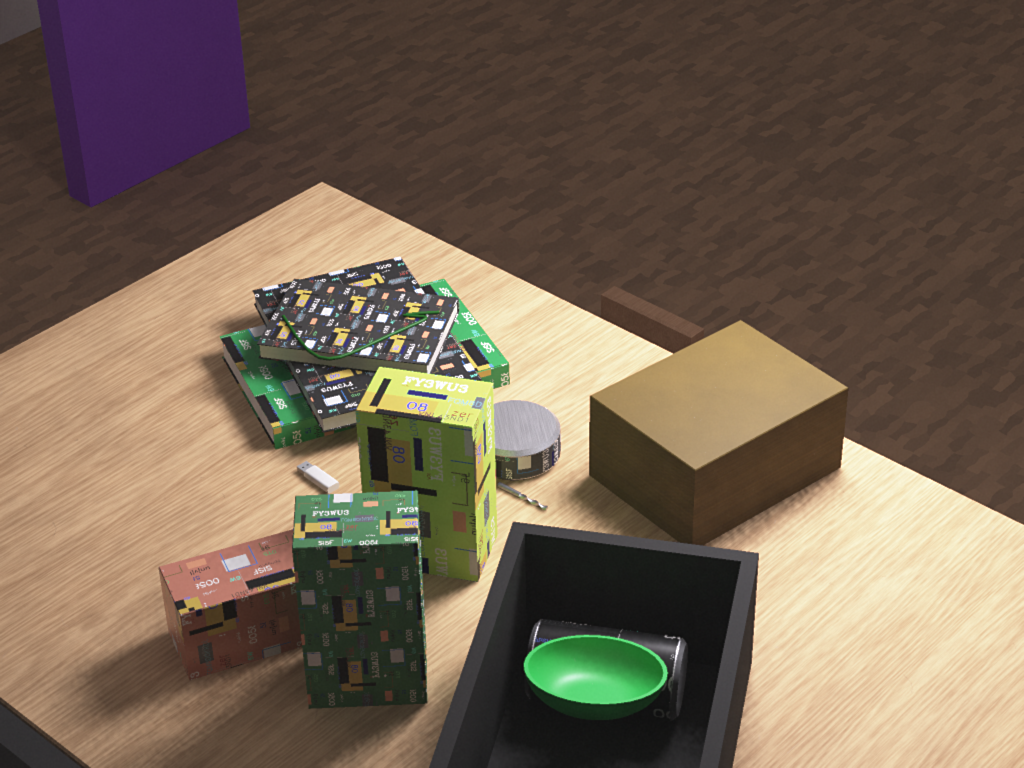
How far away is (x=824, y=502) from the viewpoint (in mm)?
1910

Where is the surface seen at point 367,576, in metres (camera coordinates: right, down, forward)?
(-0.111, 0.148, 1.630)

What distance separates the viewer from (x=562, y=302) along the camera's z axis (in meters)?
2.178

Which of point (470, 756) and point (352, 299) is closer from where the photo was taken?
point (470, 756)

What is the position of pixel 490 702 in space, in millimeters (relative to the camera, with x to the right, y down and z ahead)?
(-17, 246, 1634)

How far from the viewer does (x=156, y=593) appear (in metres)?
1.828

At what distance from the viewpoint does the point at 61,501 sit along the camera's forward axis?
1932 millimetres

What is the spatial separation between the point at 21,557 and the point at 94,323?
14.32 inches

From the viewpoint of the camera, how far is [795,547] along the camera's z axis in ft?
6.106

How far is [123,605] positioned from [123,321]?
436 millimetres

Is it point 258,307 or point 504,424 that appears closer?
point 504,424

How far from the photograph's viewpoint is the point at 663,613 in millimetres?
1717

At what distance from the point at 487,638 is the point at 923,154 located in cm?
271.7

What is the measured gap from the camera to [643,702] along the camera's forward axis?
1576mm

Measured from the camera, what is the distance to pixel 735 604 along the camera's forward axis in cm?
162.6

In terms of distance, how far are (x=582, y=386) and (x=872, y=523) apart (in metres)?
0.330

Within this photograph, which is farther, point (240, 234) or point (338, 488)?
point (240, 234)
